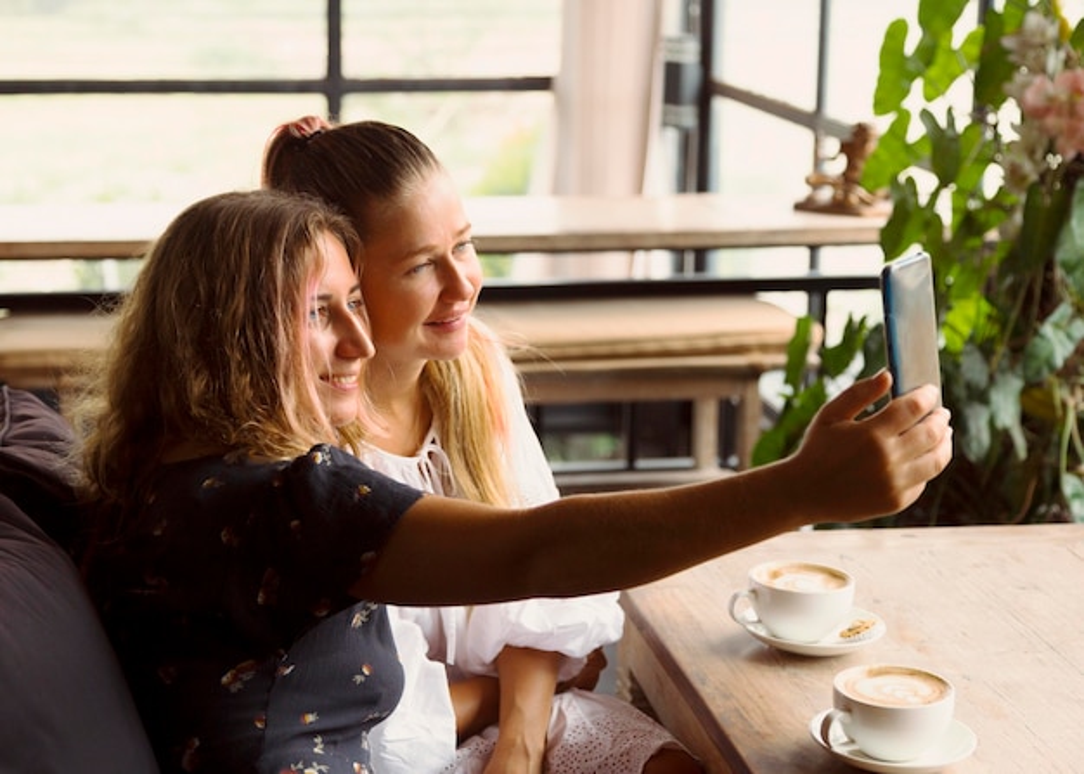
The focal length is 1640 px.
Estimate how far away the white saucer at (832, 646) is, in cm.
160.2
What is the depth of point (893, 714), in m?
1.359
